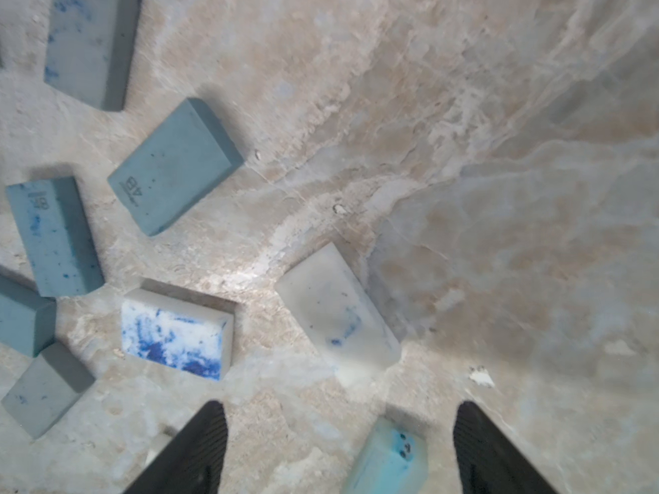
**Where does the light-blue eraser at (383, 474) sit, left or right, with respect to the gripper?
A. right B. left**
A

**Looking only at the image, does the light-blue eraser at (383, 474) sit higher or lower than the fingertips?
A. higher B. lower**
B

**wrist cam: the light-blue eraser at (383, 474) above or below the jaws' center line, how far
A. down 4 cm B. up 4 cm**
A

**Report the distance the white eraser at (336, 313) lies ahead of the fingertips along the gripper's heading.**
3 cm.

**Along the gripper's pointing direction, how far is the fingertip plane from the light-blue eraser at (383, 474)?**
1 cm.

